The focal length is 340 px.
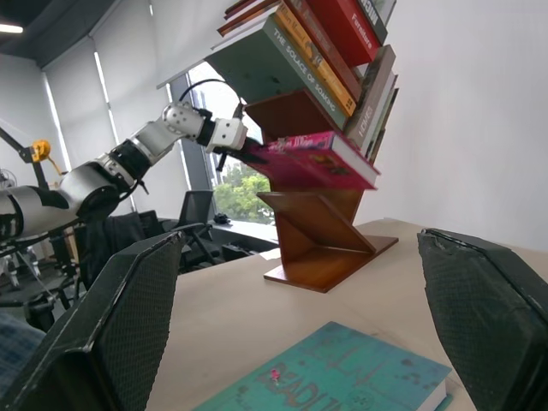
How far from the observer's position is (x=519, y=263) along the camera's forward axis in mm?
69

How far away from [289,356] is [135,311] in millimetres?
338

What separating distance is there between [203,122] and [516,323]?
1.703 ft

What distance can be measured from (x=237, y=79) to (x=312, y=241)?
1.189 ft

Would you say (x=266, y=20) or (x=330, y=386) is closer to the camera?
(x=330, y=386)

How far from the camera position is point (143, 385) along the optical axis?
7.0 centimetres

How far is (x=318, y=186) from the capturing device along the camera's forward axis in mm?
599

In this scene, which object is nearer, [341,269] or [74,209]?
[74,209]

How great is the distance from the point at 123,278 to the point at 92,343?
15 millimetres

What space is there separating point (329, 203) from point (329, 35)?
272 mm

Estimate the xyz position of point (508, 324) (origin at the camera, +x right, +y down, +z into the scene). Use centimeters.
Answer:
(4.4, 2.2, 6.1)

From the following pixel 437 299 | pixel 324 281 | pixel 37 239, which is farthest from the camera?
pixel 324 281

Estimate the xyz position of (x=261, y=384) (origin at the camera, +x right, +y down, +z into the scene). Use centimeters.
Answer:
(-0.7, 17.7, 33.1)

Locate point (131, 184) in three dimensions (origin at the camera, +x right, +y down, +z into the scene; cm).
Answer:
(-20.6, -3.1, 50.2)

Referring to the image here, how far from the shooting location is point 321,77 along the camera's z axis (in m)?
0.528

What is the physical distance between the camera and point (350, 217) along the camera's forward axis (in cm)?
59.7

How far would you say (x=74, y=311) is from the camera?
0.062 meters

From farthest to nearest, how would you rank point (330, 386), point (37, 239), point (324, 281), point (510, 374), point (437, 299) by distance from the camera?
point (324, 281)
point (37, 239)
point (330, 386)
point (437, 299)
point (510, 374)

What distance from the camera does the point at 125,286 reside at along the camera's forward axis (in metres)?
0.067

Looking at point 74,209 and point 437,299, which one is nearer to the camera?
point 437,299

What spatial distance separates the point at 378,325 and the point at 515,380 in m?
0.411

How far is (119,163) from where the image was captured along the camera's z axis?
49.2cm

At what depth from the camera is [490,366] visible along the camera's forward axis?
6.7cm
